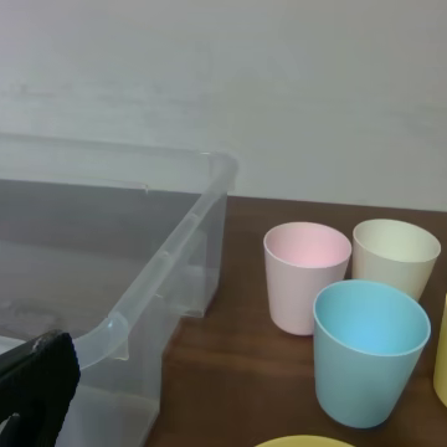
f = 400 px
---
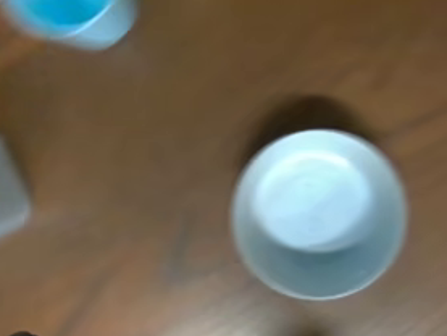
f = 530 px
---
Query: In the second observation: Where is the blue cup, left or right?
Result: left
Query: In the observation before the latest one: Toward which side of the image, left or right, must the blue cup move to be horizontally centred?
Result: left
